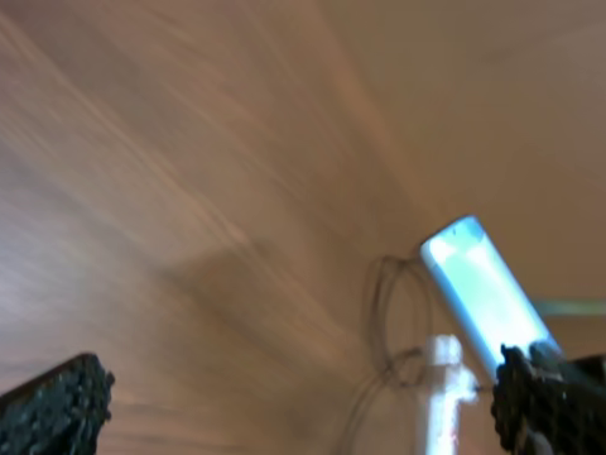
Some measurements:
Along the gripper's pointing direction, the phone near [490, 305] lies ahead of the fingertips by 5.9 in.
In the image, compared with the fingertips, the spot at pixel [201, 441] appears lower.
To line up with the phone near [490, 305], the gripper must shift right.
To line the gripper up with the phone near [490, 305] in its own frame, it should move 4.8 in right and 3.6 in down.
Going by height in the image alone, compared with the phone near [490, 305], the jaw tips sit lower.
